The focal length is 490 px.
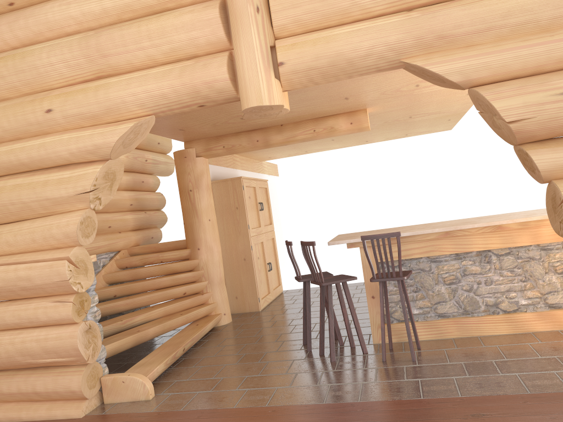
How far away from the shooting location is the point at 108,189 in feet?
16.3

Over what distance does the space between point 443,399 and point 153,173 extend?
23.0 feet

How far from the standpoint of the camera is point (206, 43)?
4367 mm

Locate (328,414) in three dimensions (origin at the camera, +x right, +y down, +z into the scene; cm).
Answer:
(38, 165, 396)

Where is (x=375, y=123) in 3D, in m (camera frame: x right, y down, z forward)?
(1.71, -1.59, 8.84)

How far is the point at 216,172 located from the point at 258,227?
1.29 meters

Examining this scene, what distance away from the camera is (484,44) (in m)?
3.88

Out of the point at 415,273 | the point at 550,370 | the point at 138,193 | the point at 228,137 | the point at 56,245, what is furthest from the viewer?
the point at 138,193

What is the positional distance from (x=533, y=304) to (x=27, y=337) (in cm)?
530

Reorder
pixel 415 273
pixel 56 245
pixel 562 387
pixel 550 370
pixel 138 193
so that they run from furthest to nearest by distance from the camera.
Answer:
pixel 138 193 > pixel 415 273 > pixel 56 245 > pixel 550 370 > pixel 562 387

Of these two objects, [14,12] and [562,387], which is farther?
[14,12]

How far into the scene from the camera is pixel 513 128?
373 centimetres

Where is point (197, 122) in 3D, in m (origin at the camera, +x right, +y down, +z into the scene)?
(-1.14, -1.20, 6.57)

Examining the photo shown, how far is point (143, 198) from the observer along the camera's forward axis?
870 centimetres

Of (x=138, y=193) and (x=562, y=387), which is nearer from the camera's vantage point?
(x=562, y=387)

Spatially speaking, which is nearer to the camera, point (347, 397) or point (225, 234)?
point (347, 397)

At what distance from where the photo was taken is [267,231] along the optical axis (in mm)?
9768

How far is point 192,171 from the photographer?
7898 mm

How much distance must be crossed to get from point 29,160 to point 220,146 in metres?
3.42

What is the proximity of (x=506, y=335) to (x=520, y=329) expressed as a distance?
18 cm

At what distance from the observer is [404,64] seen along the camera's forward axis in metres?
4.07

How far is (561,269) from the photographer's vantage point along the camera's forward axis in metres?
5.27

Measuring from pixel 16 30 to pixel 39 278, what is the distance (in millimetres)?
2445
